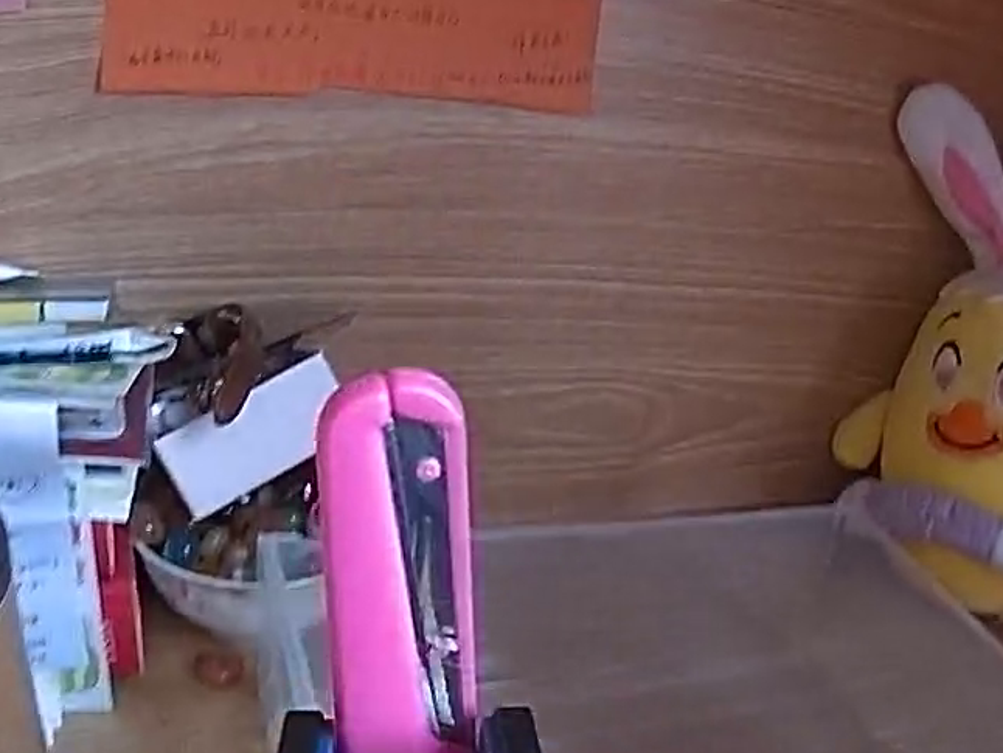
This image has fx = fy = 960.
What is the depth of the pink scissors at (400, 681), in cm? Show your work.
Real size ≈ 1.7 cm
Opposite edges: (332, 684), (478, 678)
Size in pixels = √((478 − 332)² + (684 − 678)²) = 146 px
Depth = focal length × real size / size in pixels = 960 × 1.7 / 146 = 11.2 cm
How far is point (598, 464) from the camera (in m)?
0.491
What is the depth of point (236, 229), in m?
0.385
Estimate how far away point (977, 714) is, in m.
0.315
